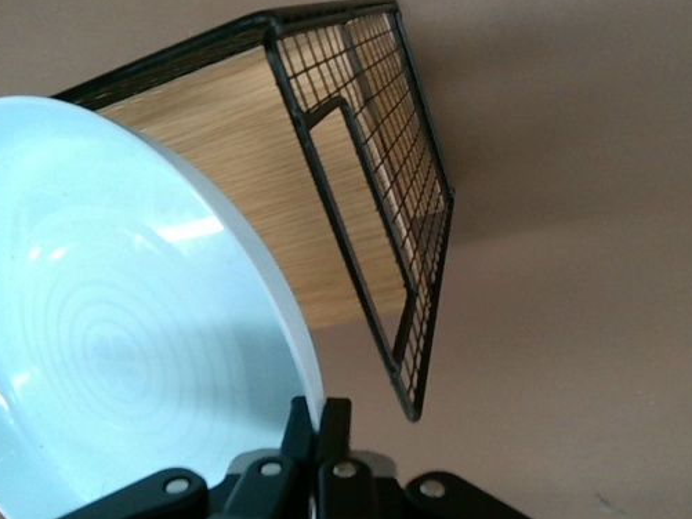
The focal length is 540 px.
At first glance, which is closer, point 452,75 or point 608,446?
point 452,75

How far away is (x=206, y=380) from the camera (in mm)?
177

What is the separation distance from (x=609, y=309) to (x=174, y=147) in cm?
36.1

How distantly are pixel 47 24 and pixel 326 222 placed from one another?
33.5cm

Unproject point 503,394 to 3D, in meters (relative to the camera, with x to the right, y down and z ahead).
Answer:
(0.148, 0.126, 0.503)

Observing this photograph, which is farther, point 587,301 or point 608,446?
point 608,446

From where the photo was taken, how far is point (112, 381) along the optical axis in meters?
0.195

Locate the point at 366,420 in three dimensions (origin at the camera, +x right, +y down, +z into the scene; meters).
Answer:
(0.022, 0.166, 0.559)

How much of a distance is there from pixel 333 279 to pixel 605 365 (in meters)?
0.299

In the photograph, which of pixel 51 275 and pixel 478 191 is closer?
pixel 51 275

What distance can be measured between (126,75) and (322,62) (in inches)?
2.82

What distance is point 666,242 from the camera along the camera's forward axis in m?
0.400

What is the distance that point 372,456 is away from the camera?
134 millimetres

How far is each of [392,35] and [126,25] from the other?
22.0cm

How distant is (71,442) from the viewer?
0.210 metres

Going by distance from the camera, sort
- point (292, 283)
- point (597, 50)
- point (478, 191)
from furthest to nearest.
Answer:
point (478, 191) > point (597, 50) > point (292, 283)

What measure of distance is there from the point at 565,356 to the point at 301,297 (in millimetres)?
281

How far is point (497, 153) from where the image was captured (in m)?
0.400

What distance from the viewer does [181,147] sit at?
277 mm

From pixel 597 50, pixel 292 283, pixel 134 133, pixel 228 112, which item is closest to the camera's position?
pixel 134 133

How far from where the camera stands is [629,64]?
35.0 cm

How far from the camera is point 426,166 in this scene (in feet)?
1.232

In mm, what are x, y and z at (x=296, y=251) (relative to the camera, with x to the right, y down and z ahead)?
(-27, -4, 291)
